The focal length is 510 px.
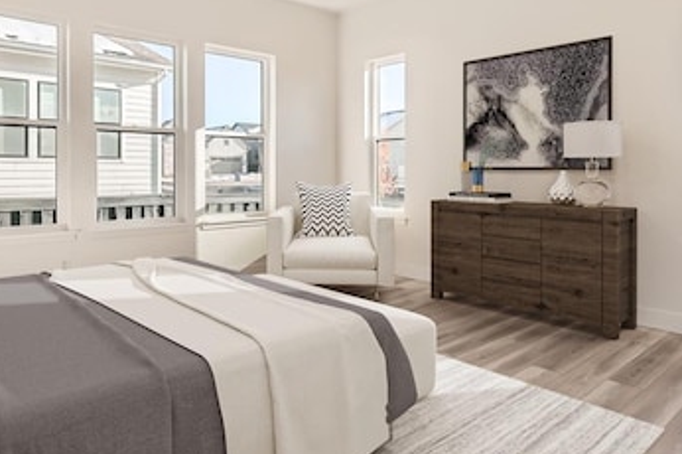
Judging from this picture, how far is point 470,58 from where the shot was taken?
4405 mm

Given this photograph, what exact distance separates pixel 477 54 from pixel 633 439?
3147 millimetres

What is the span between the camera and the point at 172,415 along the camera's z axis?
4.58 ft

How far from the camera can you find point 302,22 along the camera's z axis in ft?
16.8

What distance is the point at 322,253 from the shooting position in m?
4.06

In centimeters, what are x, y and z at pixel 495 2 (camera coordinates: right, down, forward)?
(127, -188, 418)

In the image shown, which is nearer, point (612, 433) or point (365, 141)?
point (612, 433)

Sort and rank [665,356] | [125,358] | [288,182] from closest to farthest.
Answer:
[125,358]
[665,356]
[288,182]

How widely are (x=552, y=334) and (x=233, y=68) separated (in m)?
3.53

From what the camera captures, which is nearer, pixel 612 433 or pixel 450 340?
pixel 612 433

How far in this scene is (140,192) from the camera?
4243mm

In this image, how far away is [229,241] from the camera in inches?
186

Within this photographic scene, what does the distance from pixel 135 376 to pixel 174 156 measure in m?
3.31

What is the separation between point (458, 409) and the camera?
2439 millimetres

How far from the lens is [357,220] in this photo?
4631 millimetres

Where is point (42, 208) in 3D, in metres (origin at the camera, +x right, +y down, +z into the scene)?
(-2.29, -0.15, 3.72)

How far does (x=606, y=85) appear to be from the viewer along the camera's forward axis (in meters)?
3.67

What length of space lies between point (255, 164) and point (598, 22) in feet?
10.4

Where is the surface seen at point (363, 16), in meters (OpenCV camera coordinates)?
(0.22, -2.23, 5.18)

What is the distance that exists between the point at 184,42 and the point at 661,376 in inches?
162

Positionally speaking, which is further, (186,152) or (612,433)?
(186,152)

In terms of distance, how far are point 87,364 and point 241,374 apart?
439 millimetres

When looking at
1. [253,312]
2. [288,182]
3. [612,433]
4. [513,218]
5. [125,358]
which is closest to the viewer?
[125,358]
